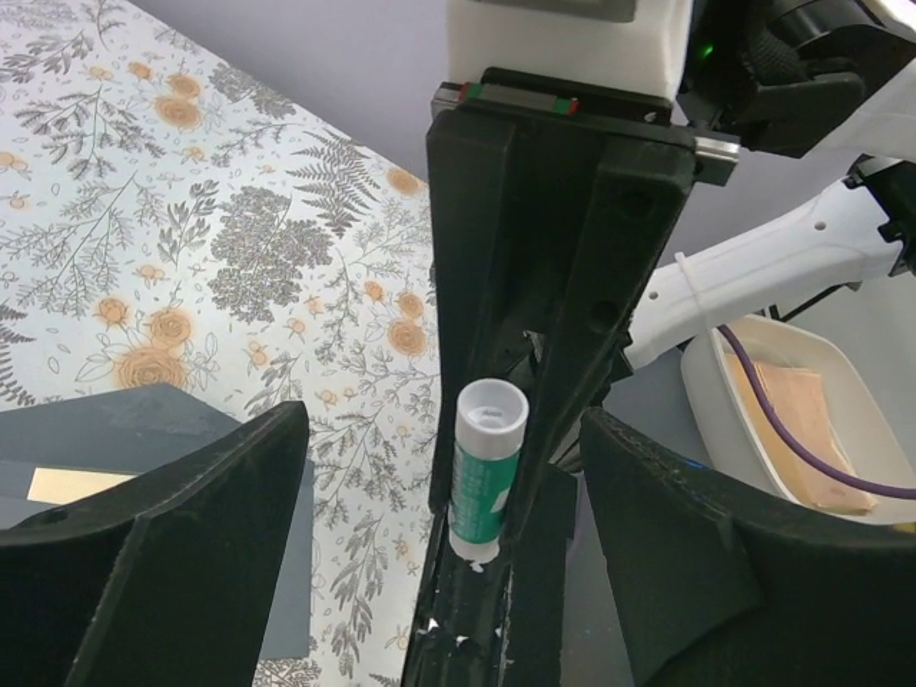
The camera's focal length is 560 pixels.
The real width of the small white cap at (491, 418) is roughly 19 mm.
